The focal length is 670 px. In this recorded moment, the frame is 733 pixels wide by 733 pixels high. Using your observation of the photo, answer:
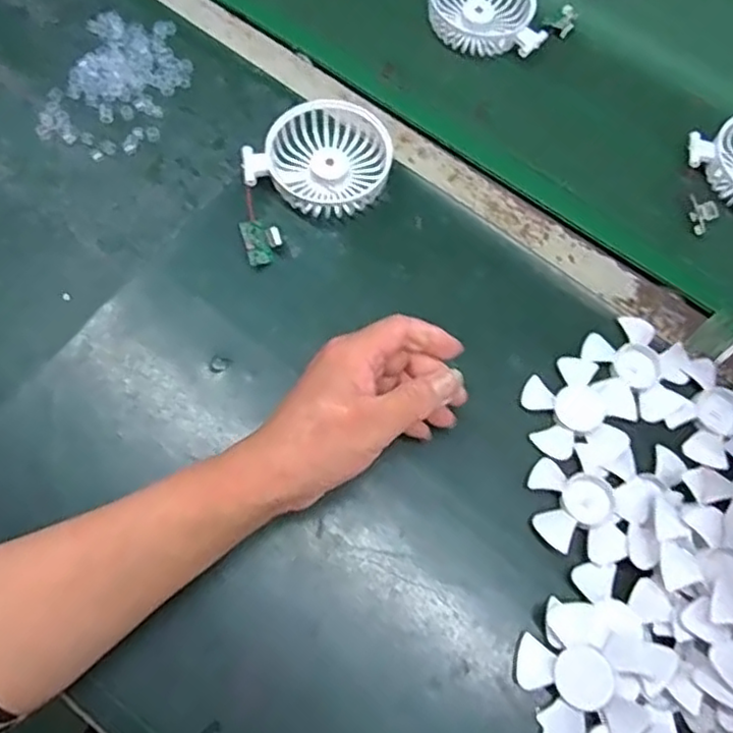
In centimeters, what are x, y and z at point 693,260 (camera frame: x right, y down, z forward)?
(25.1, -8.2, 50.5)

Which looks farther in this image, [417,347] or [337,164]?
[337,164]

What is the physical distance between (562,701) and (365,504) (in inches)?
6.17

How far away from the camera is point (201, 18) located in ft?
1.772

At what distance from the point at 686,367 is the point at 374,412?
23.9cm

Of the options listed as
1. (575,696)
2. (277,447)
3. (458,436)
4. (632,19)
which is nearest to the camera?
(277,447)

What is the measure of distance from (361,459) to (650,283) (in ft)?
0.896

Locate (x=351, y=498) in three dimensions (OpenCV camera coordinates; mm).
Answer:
(-9, 83, 439)

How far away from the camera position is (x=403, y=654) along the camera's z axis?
41.3 cm

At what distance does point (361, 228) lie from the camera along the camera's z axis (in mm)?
492

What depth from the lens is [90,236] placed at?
0.475m

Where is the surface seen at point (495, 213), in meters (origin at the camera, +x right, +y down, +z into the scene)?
(0.099, -0.118, 0.503)

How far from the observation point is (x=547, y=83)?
544 mm

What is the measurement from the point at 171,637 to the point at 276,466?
0.132 m

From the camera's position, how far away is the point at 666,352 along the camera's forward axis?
1.519 feet

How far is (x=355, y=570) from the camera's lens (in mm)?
424

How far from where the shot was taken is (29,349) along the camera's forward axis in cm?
45.6

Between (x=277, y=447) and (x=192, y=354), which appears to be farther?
(x=192, y=354)

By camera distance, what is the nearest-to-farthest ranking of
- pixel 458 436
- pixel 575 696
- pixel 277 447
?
1. pixel 277 447
2. pixel 575 696
3. pixel 458 436

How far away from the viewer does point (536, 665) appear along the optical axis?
0.406 metres

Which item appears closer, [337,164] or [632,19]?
[337,164]

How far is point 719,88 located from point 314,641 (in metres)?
0.550
